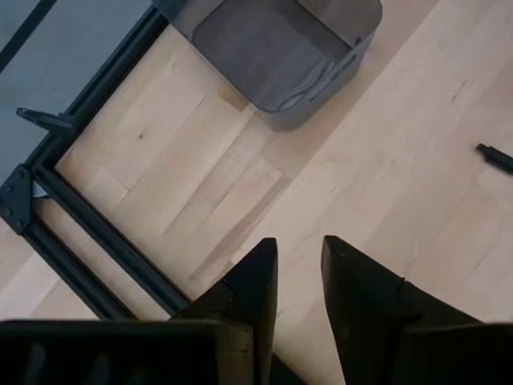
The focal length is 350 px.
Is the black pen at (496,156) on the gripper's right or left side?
For the black pen at (496,156), it's right.
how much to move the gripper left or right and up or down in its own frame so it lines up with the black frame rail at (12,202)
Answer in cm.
Move 29.2 cm to the left and 8.4 cm down.
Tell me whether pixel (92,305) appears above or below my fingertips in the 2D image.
In the 2D image, pixel (92,305) is below the fingertips.
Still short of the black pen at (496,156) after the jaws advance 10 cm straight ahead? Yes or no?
yes
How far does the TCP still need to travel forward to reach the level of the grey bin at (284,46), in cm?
32.1 cm forward.
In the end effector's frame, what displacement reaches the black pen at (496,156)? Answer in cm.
The TCP reaches the black pen at (496,156) after a tool-frame translation of 21.2 cm to the right, 2.0 cm down and 22.1 cm forward.
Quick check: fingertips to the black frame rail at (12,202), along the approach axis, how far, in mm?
Estimated 264 mm.
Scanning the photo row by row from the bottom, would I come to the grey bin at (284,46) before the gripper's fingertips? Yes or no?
No.
